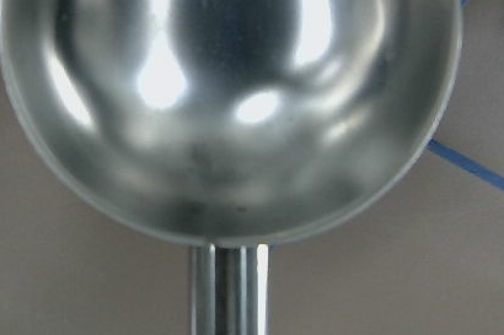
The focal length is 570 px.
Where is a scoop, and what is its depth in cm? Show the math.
Pixel: (228, 5)
Edges: (10, 96), (446, 96)
Span in pixels = 446 − 10 = 436 px
True span ≈ 11.4 cm
Depth = focal length × true span / span in pixels = 570 × 11.4 / 436 = 14.9 cm
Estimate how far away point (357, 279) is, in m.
0.486
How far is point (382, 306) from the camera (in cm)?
50.5
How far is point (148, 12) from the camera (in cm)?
15.3
